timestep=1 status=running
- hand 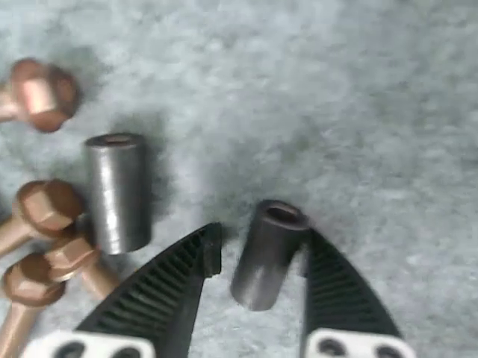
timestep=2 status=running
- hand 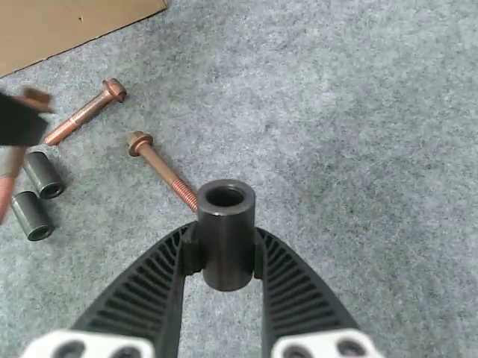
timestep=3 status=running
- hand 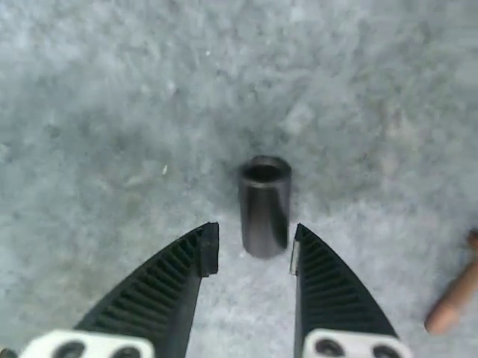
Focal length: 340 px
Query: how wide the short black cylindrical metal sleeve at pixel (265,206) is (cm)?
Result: 1.7 centimetres.
